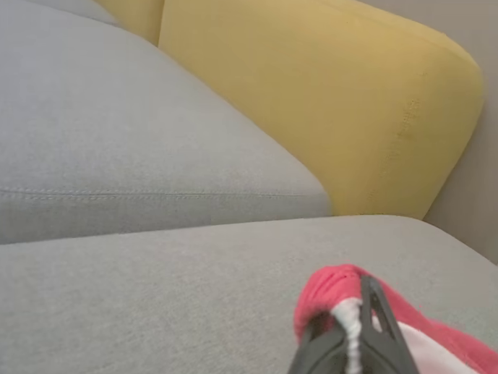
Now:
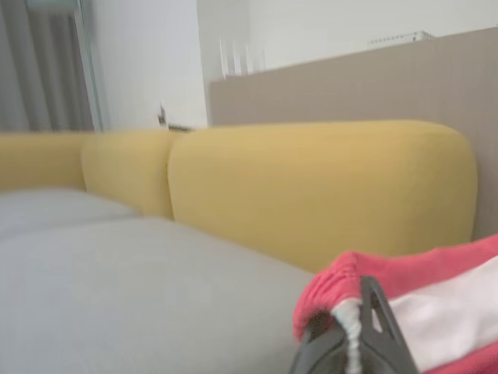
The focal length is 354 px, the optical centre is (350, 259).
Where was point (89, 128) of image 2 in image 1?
out of view
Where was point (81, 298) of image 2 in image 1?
[33, 67]
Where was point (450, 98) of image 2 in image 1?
[486, 31]
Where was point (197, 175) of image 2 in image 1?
[199, 5]
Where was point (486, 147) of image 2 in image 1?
[497, 96]
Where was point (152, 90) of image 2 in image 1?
out of view
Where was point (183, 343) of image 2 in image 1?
[131, 146]
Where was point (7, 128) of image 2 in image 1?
out of view
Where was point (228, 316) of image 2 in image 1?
[186, 143]
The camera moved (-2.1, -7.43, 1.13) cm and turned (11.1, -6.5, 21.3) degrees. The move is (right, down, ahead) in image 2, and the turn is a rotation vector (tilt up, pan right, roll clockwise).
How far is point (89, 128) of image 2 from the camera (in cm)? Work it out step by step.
In image 1: out of view, so can't triangulate
Depth by eye ≈ 282.8 cm
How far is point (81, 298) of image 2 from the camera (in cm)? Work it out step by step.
In image 1: (33, 67)
Lens distortion: too large to triangulate
Depth by eye ≈ 63.1 cm
